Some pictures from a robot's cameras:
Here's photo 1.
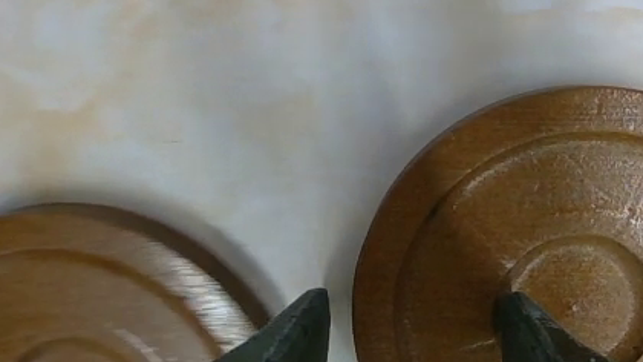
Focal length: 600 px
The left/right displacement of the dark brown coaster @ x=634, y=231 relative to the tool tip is 5.2 cm to the right.
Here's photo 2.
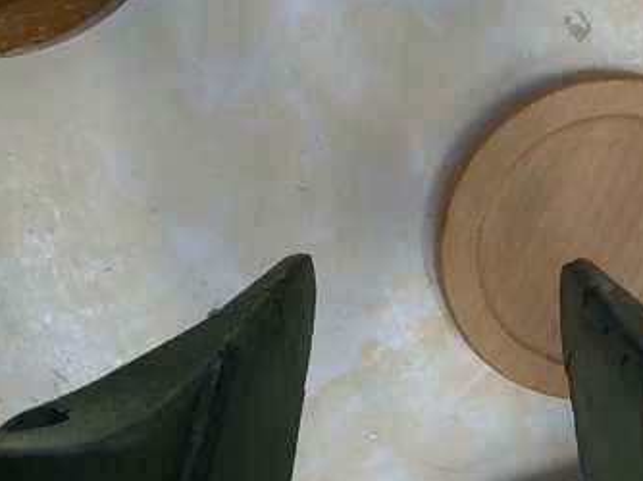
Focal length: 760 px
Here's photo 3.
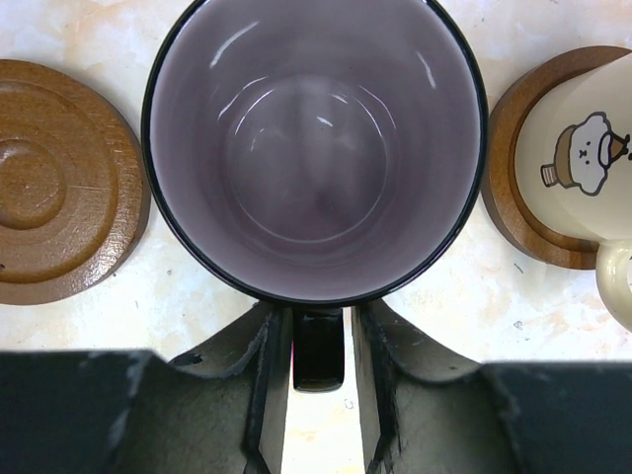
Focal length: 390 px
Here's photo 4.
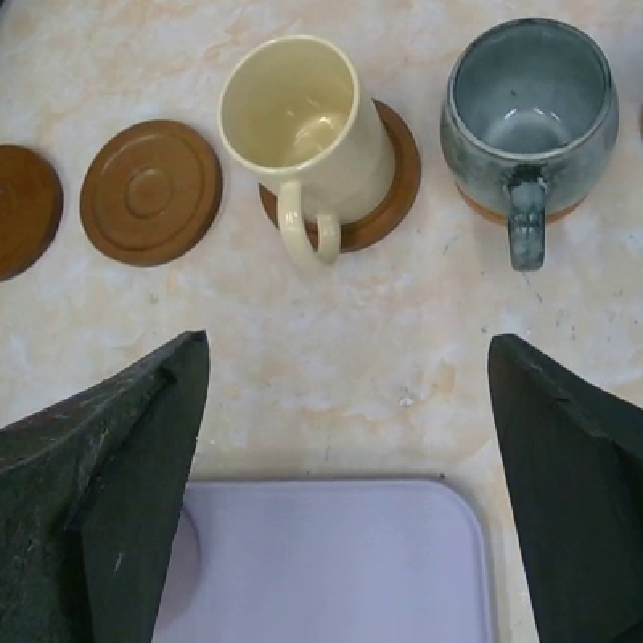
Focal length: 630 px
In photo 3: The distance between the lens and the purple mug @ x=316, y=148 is 15.4 cm.
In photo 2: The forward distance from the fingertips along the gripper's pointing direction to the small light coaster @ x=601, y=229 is 3.7 cm.
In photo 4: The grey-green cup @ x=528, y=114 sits 28.4 cm from the gripper's fingertips.
